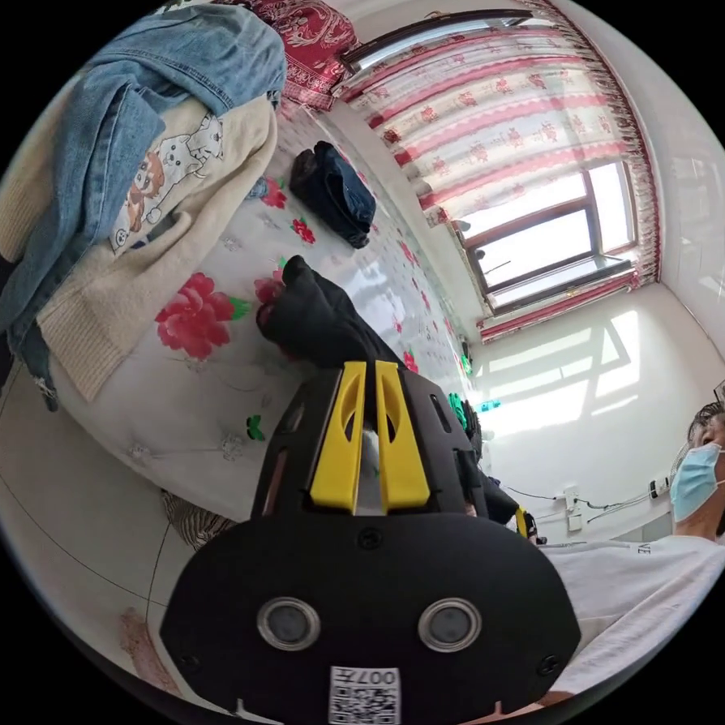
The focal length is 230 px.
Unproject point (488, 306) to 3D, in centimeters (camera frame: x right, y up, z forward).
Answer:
(146.3, 65.9, 235.1)

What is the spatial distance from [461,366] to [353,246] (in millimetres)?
1724

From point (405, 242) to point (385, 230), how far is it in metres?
0.503

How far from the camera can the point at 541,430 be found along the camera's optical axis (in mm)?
1644

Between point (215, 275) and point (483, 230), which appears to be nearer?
point (215, 275)

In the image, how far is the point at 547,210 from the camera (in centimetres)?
156.8

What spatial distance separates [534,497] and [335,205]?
230.6 centimetres

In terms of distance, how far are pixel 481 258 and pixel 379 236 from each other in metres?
1.711

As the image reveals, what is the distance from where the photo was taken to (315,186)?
22.89 inches

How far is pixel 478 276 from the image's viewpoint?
235.5cm

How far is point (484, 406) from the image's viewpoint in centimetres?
192.9

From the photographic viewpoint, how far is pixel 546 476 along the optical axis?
1.364 metres

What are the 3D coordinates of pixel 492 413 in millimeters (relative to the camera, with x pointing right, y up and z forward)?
(1346, -528, 2091)

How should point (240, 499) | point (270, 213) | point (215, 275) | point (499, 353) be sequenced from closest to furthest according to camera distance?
1. point (240, 499)
2. point (215, 275)
3. point (270, 213)
4. point (499, 353)

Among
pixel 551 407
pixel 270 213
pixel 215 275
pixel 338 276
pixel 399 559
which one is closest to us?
pixel 399 559

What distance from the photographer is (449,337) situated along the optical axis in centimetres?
207.6

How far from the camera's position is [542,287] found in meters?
2.120

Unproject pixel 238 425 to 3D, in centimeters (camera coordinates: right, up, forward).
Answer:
(-18.7, -9.3, 30.5)

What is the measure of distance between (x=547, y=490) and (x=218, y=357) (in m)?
2.242

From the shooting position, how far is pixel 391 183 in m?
1.655

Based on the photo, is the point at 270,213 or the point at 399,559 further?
the point at 270,213

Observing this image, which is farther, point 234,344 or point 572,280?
point 572,280

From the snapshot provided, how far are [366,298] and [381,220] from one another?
0.992m
